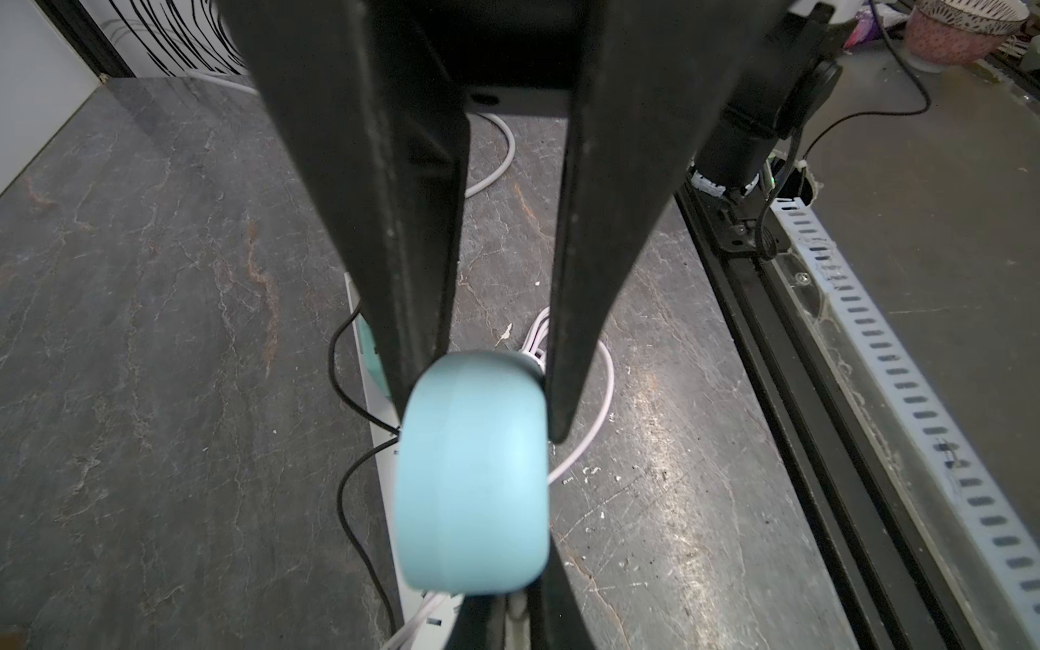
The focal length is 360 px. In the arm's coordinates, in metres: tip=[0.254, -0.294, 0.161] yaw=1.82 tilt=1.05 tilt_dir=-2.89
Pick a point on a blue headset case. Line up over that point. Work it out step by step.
Blue headset case: at (473, 490)
Spot straight below the gripper: (516, 535)
Gap right in the image ≈ -0.008 m
Gap up in the image ≈ 0.003 m
Image right, in the arm's axes = (cos(yaw), sin(yaw)) = (cos(1.82), sin(1.82)) = (-0.247, 0.969)
Image up, in the arm's axes = (-sin(yaw), cos(yaw)) = (-0.969, -0.247)
Move = gap right × image right + gap up × image up = -0.008 × (-0.247, 0.969) + 0.003 × (-0.969, -0.247) = (-0.001, -0.008) m
New position = tip + move = (0.254, -0.294) + (-0.001, -0.008) = (0.253, -0.302) m
Length of the move = √((-0.001)² + (-0.008)²) = 0.008 m
Lined up before moving (within 0.02 m)? 0.008 < 0.02, so yes
